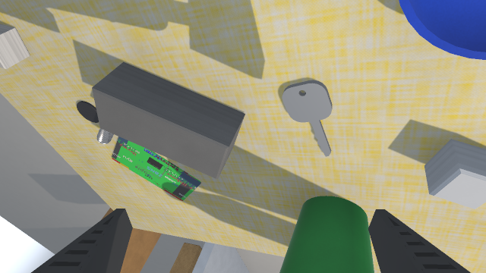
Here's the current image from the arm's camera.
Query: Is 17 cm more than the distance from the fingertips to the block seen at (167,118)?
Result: Yes.
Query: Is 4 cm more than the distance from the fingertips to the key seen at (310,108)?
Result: No.
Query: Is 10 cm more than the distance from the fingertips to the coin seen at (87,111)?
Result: No.
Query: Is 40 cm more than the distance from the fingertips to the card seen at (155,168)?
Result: Yes.
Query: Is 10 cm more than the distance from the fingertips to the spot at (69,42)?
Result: No.
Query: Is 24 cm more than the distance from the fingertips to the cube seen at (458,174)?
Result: Yes.
